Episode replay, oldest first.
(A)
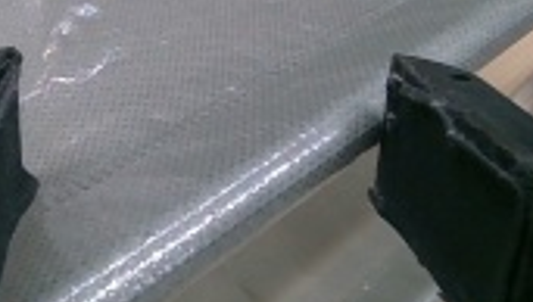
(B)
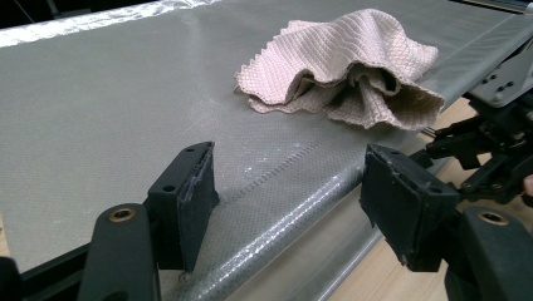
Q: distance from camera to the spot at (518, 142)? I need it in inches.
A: 9.8 in
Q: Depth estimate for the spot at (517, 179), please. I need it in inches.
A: 9.5 in
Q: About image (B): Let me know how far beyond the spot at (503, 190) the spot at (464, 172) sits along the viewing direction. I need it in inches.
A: 5.1 in
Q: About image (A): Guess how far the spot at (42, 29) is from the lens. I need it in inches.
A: 7.0 in
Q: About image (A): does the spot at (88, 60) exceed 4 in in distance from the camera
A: yes
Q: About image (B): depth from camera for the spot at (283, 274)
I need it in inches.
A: 10.6 in
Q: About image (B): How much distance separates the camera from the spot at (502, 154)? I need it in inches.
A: 10.1 in
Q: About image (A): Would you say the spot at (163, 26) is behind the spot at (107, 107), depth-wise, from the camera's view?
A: yes
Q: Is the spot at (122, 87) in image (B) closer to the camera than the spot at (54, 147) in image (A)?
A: no
